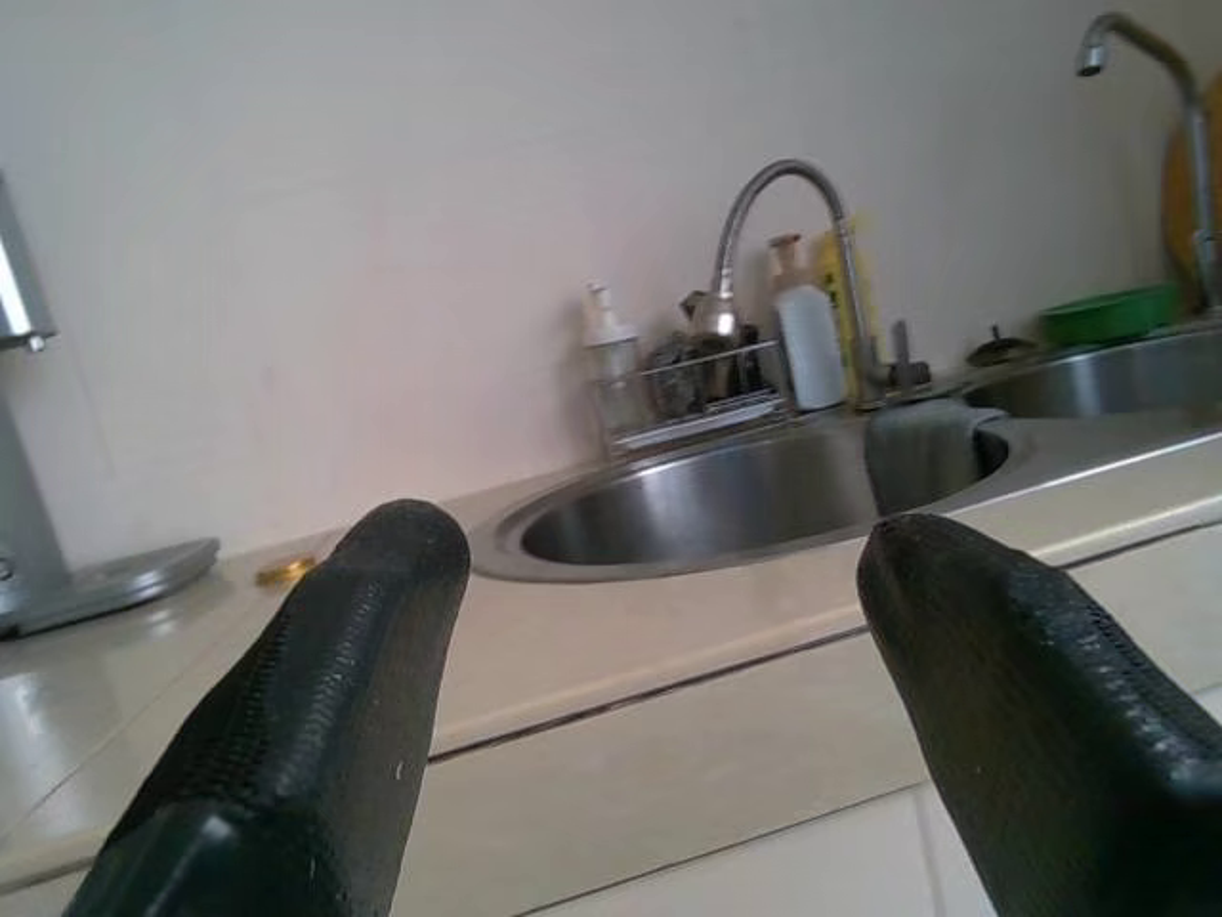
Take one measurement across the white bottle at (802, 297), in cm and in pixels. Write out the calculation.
Physical size ≈ 18.8 cm
Opposite edges: (792, 235), (821, 408)
Size in the image = √((821 - 792)² + (408 - 235)²) = 175 px
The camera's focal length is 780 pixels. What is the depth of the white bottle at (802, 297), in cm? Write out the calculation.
Depth = focal length × physical size / size in the image = 780 × 18.8 / 175 = 83.8 cm
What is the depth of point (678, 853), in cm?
30.2
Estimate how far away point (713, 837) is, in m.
0.30
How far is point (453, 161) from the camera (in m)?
0.83
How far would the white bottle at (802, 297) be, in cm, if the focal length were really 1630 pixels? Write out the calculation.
Depth = focal length × physical size / size in the image = 1630 × 18.8 / 175 = 175.1 cm
